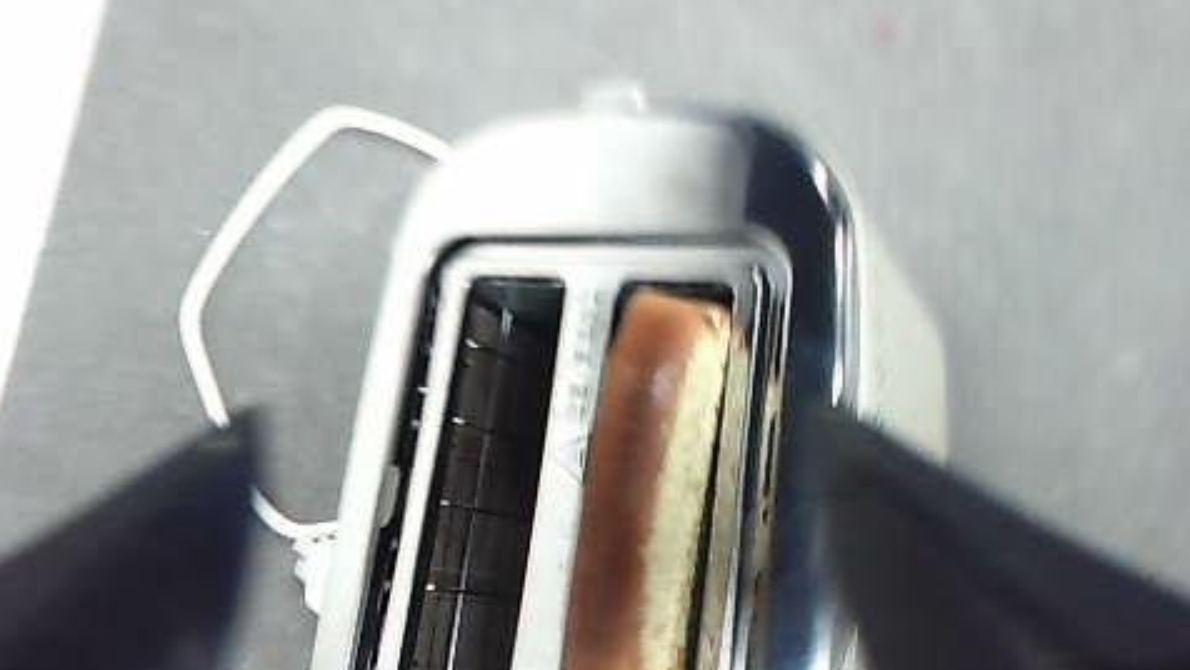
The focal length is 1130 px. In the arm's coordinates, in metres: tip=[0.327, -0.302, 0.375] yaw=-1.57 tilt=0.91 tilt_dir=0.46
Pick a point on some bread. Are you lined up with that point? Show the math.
Bread: at (648, 471)
Going straight down, the gripper lands at: (1029, 632)
Error right in the picture ≈ -0.048 m
Error up in the picture ≈ 0.025 m
Picture right, in the arm's axes = (cos(yaw), sin(yaw)) = (cos(-1.57), sin(-1.57)) = (0.001, -1.000)
Picture up, in the arm's axes = (-sin(yaw), cos(yaw)) = (1.000, 0.001)
Move = error right × picture right + error up × picture up = -0.048 × (0.001, -1.000) + 0.025 × (1.000, 0.001) = (0.025, 0.048) m
Target = tip + move = (0.327, -0.302) + (0.025, 0.048) = (0.352, -0.254) m
Distance to move = √(0.025² + 0.048²) = 0.054 m
Lined up (within 0.02 m)? 0.054 ≥ 0.02, so no
